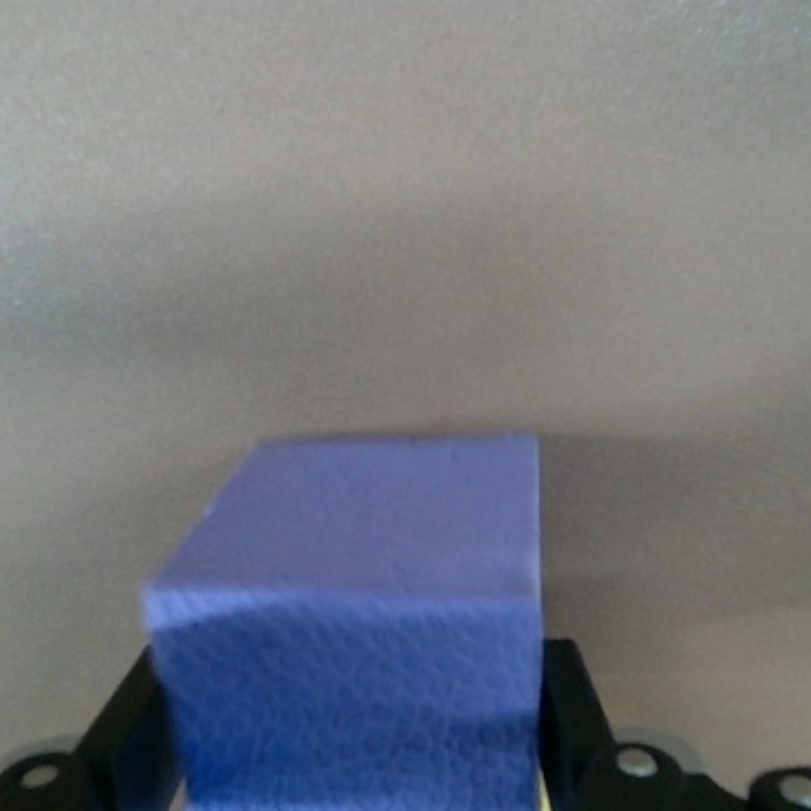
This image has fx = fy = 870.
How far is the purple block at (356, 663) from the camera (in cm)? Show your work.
Physical span: about 5.8 cm
Opposite edges: (157, 666), (541, 661)
Span in the image = sqrt((541 - 157)^2 + (666 - 661)^2) = 384 px
Depth = focal length * physical span / span in the image = 870 * 5.8 / 384 = 13.1 cm
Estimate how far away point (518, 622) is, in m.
0.124
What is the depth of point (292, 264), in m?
0.174
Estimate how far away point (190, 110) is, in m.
0.167
